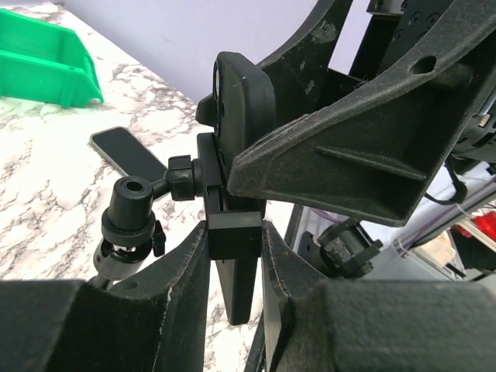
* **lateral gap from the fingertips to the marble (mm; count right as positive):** -260
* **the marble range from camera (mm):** 413
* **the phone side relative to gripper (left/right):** left
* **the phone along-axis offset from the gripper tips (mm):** 297
